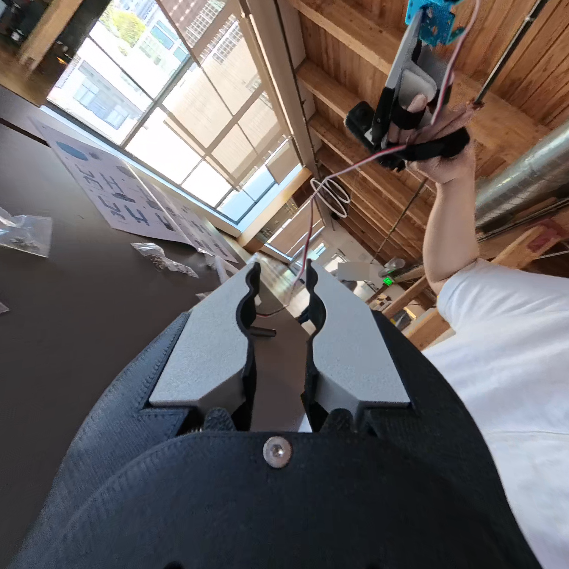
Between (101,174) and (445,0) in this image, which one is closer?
(445,0)

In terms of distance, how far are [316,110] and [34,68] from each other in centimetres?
443.2

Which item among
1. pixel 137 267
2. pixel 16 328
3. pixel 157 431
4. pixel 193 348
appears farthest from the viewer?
pixel 137 267

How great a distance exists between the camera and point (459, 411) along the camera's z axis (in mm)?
61

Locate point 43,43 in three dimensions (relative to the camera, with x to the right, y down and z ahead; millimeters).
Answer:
(-1979, -1979, 1972)

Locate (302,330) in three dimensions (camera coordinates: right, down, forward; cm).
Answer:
(5.5, 14.1, 73.3)

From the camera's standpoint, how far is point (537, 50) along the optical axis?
1.76 metres

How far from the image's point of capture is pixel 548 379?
21.3 centimetres

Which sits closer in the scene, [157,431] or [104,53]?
[157,431]

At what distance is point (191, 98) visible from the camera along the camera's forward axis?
3572 mm

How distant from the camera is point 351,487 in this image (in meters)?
0.04

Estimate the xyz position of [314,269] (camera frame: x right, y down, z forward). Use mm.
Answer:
(15, -8, 122)

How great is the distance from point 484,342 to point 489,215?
2886mm

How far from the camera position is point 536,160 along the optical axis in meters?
1.67

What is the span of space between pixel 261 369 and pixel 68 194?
0.37m

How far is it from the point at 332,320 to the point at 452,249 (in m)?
0.45

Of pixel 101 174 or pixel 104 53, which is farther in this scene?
pixel 104 53

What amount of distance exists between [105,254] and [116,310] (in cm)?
9.7

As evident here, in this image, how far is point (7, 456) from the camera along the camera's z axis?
12.1cm

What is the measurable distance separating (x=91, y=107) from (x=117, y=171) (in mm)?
3631

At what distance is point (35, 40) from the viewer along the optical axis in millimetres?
1947

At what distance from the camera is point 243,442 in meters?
0.05

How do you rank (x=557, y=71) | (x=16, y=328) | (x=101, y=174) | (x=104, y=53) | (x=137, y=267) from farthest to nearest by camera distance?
(x=104, y=53) > (x=557, y=71) > (x=101, y=174) > (x=137, y=267) > (x=16, y=328)
